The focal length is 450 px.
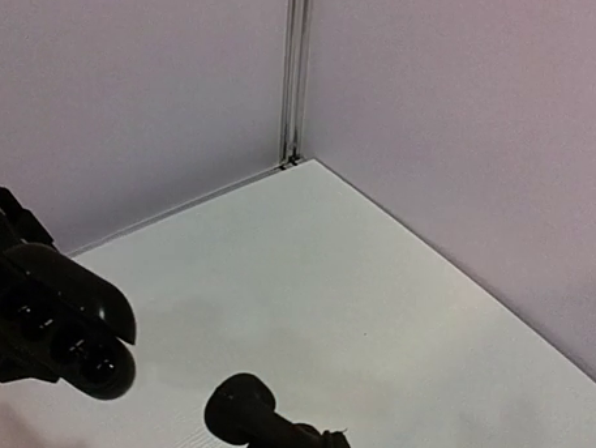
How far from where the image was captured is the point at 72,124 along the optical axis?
57.8 centimetres

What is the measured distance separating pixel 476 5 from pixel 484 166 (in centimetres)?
21.3

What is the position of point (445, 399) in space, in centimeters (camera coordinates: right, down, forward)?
(18.1, 21.4, 49.8)

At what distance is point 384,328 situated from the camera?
0.576 metres

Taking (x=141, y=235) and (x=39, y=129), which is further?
(x=141, y=235)

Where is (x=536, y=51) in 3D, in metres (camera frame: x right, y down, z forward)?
(0.277, -0.199, 0.439)

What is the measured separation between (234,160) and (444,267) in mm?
428

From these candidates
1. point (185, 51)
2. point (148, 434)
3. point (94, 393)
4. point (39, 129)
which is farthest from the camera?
point (185, 51)

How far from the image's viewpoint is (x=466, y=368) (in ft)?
1.742

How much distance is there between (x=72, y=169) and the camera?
24.29 inches

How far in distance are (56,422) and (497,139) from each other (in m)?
0.647

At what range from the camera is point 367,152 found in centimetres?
73.9

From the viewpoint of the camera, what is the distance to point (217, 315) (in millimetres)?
574

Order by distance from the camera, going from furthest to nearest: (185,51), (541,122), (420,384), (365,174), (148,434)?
(365,174) → (185,51) → (420,384) → (541,122) → (148,434)

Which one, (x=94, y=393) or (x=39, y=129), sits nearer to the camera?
(x=94, y=393)

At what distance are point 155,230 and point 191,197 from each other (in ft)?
0.473

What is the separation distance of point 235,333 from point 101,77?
40.2 centimetres

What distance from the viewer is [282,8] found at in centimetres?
70.1

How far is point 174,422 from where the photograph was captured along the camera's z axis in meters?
0.455

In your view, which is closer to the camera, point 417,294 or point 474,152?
point 474,152

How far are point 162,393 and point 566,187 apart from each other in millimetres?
545

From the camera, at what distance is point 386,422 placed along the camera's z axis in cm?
47.3

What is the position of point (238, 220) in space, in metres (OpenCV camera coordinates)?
(-0.097, -0.006, 0.719)
